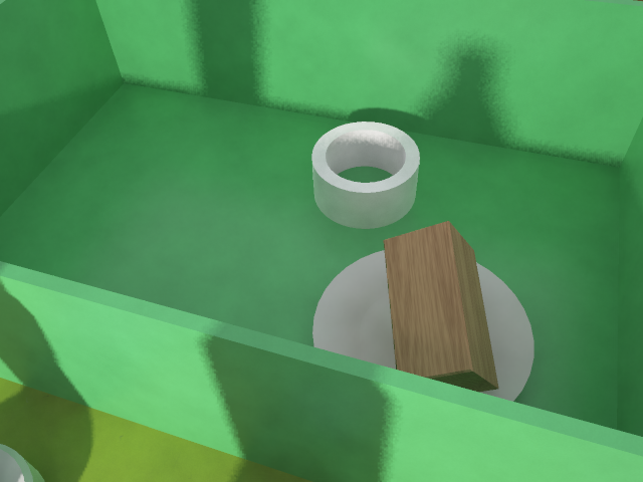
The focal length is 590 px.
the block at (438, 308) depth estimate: 398 millimetres
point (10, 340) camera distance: 400 millimetres
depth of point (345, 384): 287 millimetres
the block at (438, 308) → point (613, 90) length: 303 millimetres
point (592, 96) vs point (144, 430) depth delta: 117 millimetres
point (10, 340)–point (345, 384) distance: 252 millimetres
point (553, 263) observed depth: 527 millimetres
